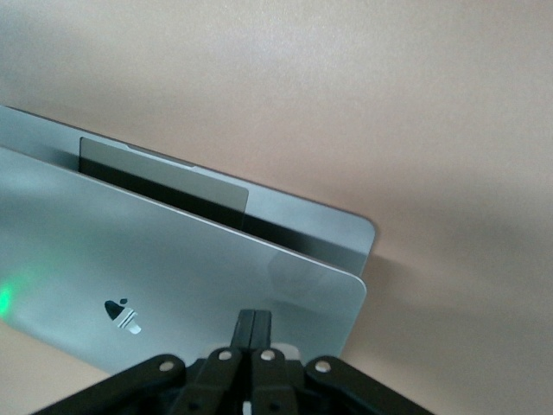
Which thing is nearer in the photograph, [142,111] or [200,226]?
[200,226]

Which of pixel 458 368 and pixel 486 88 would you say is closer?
pixel 486 88

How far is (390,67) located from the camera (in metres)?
0.185

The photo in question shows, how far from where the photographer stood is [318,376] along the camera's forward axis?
0.104 meters

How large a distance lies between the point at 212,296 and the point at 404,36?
0.575 ft

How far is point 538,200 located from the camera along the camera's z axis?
0.183 m

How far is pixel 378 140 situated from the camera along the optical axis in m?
0.197

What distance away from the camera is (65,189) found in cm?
18.7

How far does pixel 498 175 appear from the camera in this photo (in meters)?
0.185

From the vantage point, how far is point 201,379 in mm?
100

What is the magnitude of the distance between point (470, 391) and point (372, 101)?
20.0cm

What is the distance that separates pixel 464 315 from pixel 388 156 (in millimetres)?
112

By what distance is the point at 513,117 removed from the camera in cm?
17.6

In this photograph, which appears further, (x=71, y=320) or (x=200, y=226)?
(x=71, y=320)

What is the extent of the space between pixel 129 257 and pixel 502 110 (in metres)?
0.220

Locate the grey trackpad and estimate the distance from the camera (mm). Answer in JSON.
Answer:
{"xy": [165, 177], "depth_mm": 234}

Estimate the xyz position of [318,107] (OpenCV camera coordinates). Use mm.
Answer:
(24, -61, 201)

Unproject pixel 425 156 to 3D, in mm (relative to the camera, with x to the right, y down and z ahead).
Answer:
(85, -30, 192)
